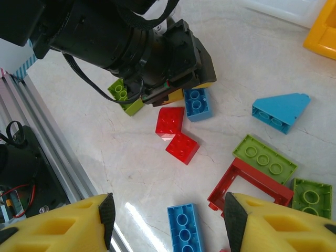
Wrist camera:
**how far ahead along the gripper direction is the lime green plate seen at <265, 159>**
5.1 inches more.

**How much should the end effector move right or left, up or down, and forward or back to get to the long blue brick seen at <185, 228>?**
Move the gripper 0.8 inches to the right, 5.2 inches down and 3.5 inches forward.

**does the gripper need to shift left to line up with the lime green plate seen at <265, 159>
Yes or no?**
no

